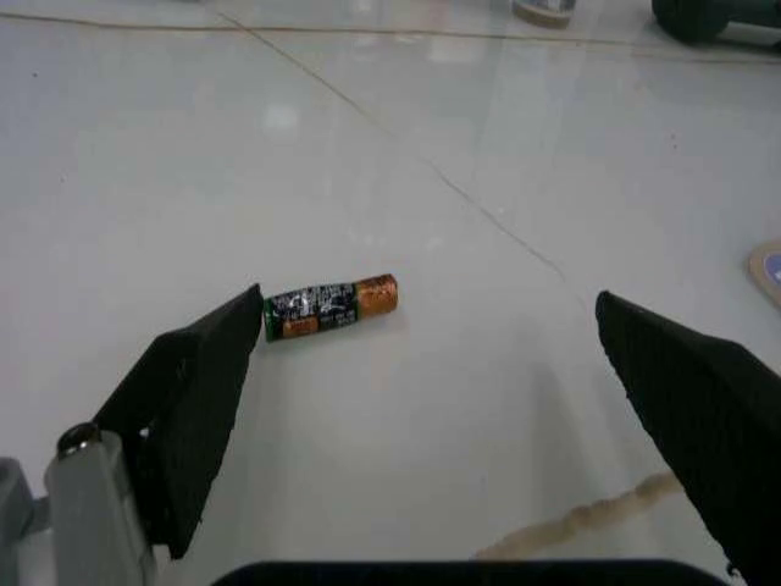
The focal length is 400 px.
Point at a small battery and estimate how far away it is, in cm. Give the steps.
Location: (310, 310)
Opposite edges: (265, 320), (397, 291)
Size in pixels = sqrt((397 - 265)**2 + (320 - 291)**2) = 135 px
Physical size ~ 4.1 cm
Distance from the camera = focal length * physical size / size in pixels = 400 * 4.1 / 135 = 12.1 cm
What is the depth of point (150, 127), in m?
0.175
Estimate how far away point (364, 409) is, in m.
0.109
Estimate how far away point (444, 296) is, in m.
0.137
